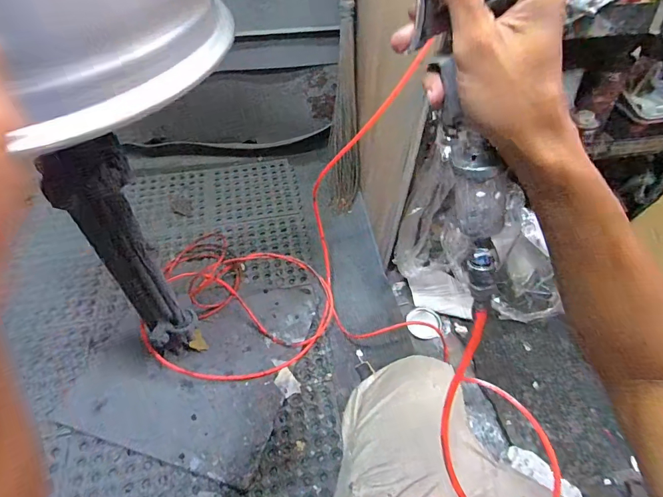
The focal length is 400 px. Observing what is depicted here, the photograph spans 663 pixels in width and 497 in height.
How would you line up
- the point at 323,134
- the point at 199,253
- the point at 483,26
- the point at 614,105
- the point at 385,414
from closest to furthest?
the point at 483,26, the point at 385,414, the point at 614,105, the point at 199,253, the point at 323,134

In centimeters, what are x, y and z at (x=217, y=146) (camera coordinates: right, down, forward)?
(-42.0, -37.6, 146.5)

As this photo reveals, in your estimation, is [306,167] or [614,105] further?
[306,167]

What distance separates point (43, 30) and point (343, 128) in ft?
3.276

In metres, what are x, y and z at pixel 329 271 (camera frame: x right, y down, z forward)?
(-0.006, 0.061, 1.044)

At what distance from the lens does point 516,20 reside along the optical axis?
0.223 meters

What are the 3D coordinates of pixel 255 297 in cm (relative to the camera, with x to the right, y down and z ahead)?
(-21.1, 13.7, 111.2)

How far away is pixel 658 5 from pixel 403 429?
35.63 inches

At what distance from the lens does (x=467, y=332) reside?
1037mm

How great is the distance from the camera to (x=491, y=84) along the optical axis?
0.757 feet

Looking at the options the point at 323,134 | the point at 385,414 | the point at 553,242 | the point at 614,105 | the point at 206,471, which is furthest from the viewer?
the point at 323,134

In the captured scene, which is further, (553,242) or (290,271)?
(290,271)

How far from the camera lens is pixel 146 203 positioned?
4.409ft

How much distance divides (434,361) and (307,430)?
38.3 cm

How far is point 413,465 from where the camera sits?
1.861ft

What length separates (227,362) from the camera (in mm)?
992

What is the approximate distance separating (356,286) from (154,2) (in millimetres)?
860

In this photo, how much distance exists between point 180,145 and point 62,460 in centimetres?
101.9

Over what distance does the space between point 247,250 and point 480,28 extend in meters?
1.089

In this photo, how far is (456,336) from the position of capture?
103.7 centimetres

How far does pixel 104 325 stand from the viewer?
106.1cm

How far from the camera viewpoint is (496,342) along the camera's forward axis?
3.366ft

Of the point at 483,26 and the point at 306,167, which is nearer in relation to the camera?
the point at 483,26
